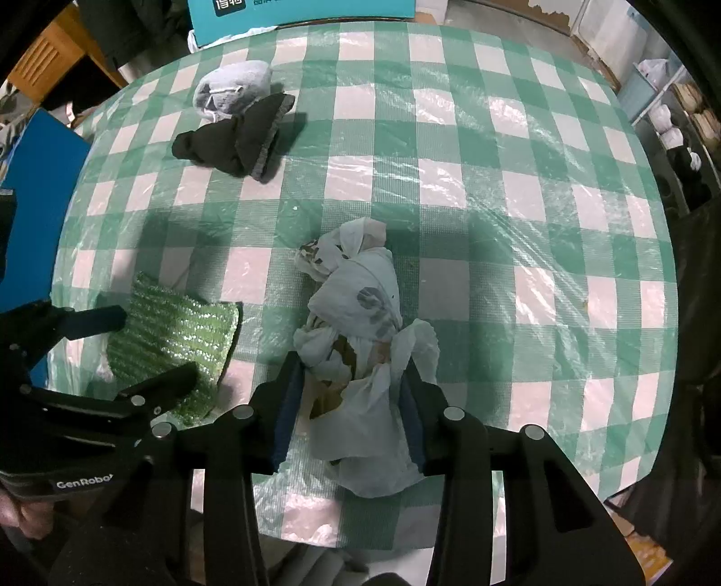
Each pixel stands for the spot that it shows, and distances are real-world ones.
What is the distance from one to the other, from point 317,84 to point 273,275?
15.8 cm

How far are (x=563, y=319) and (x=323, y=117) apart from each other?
213 mm

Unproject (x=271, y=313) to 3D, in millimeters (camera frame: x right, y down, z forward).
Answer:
(-45, 13, 155)

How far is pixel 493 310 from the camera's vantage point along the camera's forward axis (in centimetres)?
14.4

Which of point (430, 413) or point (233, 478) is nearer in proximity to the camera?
point (233, 478)

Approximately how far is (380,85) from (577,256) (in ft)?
0.621

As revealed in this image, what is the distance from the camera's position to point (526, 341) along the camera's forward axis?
13.7cm

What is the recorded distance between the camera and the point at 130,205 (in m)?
0.176

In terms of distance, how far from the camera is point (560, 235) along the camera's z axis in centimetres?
14.3

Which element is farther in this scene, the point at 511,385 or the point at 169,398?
the point at 511,385

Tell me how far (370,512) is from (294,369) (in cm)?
9.4

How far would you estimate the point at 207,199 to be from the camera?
17.3cm

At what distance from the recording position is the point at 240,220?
0.169 metres

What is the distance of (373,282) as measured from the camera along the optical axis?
0.366 feet

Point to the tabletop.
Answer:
(495, 149)

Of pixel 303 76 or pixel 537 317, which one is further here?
pixel 303 76

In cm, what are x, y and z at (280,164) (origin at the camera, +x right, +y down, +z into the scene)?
(-4.7, -8.7, 17.3)

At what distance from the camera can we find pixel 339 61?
0.567 feet
